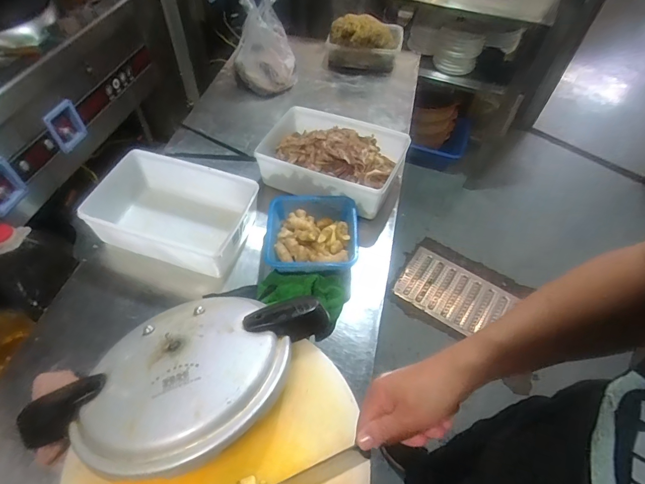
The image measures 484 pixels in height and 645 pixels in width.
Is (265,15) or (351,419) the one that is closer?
(351,419)

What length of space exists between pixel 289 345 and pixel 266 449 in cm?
13.4

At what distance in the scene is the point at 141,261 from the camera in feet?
2.471

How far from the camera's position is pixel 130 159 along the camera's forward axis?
800mm

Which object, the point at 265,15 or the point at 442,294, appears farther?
the point at 442,294

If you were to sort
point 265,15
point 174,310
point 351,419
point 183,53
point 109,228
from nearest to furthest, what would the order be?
point 351,419, point 174,310, point 109,228, point 265,15, point 183,53

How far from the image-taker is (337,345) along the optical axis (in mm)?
653

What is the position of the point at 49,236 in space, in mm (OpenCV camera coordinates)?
(-949, -19, 1258)

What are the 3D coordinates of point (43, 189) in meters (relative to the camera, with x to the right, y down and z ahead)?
(-1.180, -0.221, 1.531)

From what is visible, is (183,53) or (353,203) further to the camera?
(183,53)

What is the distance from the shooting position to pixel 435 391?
0.380m

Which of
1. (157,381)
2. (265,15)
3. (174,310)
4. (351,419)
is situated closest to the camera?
(157,381)

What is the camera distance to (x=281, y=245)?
75.1 centimetres

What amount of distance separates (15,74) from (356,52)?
1.127 metres

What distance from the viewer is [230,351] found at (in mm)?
496

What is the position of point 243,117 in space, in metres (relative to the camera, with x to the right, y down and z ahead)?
(-0.225, -0.352, 1.065)

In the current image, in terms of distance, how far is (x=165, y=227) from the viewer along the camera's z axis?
786mm

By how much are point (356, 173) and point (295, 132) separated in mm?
258

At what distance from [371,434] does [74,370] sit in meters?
0.503

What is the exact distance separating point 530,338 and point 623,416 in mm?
134

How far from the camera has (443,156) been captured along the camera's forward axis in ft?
8.197

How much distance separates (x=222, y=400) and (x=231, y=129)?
0.779 metres

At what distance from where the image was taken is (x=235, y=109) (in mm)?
1080
